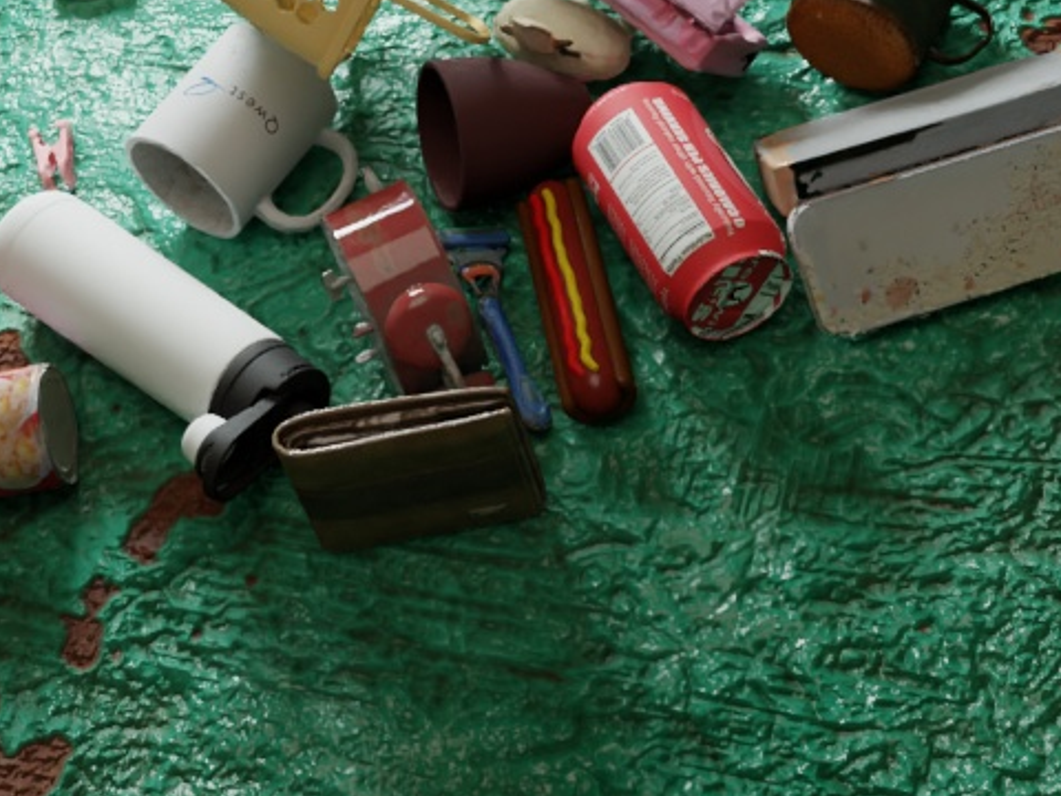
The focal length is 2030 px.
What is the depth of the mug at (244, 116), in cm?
118.7
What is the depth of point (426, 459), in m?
0.989
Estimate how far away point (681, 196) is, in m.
1.058
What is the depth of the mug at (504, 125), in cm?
116.9
